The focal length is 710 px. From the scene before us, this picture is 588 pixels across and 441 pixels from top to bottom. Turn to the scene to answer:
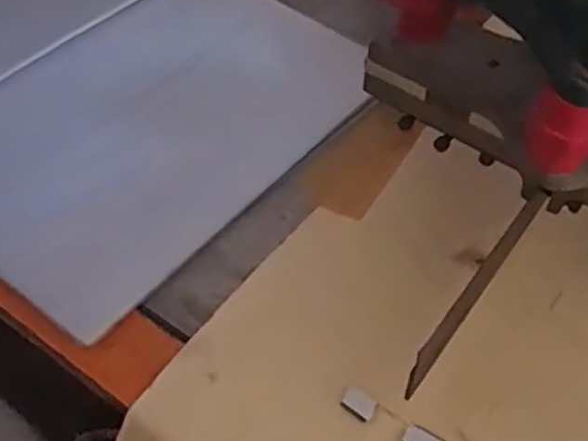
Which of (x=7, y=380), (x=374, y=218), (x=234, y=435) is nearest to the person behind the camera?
(x=234, y=435)

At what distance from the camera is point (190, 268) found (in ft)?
1.550

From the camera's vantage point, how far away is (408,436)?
0.388 meters

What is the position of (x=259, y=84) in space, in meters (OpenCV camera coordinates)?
(-0.027, -0.110, 0.573)

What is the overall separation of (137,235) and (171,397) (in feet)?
0.496

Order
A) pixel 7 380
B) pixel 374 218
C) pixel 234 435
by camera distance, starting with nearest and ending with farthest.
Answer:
pixel 234 435 → pixel 374 218 → pixel 7 380

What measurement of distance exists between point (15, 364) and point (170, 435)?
3.314ft

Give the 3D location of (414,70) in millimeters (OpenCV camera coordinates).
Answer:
(75, -94, 434)

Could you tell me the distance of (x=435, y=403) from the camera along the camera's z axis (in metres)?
0.403

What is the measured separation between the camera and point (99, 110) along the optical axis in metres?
0.561

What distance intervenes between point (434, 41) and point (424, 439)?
234mm

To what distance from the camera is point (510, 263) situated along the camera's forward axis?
451mm

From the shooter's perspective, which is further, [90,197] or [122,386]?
[90,197]

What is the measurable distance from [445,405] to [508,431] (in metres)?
0.038

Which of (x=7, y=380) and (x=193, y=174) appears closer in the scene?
(x=193, y=174)

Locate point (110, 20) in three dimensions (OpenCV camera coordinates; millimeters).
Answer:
(-157, -172, 621)

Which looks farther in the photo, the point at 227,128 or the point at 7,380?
the point at 7,380

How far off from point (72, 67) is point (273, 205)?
0.720ft

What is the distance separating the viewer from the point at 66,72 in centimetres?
59.1

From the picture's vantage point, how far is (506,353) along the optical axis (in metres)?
0.421

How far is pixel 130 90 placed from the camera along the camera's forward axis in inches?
22.65

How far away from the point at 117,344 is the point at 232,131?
7.39 inches

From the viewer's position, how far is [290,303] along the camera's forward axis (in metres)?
0.453
